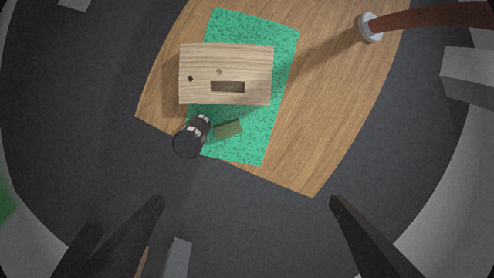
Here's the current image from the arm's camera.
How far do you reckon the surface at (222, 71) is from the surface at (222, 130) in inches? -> 5.1in
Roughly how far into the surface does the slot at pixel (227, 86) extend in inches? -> 1.6in
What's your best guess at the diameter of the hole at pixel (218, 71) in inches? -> 0.5in
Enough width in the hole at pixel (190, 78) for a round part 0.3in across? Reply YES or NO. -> YES
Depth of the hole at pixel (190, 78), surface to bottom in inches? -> 0.8in
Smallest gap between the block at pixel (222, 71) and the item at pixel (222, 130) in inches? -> 1.5in
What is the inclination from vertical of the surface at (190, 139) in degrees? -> 89 deg
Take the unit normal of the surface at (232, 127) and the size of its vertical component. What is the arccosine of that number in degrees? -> 1 deg
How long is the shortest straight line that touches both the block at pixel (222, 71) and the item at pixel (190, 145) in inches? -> 1.2in
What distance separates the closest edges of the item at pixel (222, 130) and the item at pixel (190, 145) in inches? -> 0.3in
